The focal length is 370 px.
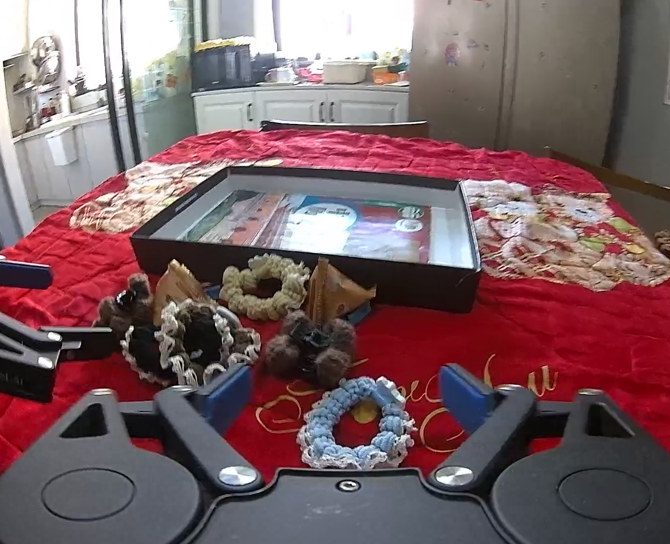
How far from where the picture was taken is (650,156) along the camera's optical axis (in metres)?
0.935

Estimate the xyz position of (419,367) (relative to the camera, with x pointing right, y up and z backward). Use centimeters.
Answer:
(5.5, -6.2, -23.2)

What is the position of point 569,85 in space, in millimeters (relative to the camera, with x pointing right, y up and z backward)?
(953, 775, -1148)

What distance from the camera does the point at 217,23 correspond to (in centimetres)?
206.0

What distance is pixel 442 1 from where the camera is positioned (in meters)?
1.138

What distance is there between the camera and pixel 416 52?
129.0 cm

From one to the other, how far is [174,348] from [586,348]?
29.7 cm

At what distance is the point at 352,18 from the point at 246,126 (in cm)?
97.9

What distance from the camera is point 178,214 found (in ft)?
1.298

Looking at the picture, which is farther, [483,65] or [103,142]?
[103,142]

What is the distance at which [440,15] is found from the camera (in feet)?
3.855

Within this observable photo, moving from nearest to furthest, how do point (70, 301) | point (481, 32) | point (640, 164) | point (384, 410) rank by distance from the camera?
point (384, 410), point (70, 301), point (640, 164), point (481, 32)

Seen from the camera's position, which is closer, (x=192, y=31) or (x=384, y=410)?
(x=384, y=410)

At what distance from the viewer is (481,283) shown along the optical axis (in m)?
0.310

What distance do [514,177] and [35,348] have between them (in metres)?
0.644

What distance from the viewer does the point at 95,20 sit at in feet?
7.586

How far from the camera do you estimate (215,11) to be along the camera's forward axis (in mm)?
2002

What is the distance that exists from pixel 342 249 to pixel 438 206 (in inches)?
5.99

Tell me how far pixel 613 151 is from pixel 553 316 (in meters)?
1.517

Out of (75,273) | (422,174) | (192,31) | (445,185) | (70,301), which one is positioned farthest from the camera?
(192,31)

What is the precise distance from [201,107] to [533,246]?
2246 mm

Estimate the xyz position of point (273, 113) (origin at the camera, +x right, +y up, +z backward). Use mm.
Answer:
(-358, 907, -1965)

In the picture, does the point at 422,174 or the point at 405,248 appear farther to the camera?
the point at 422,174
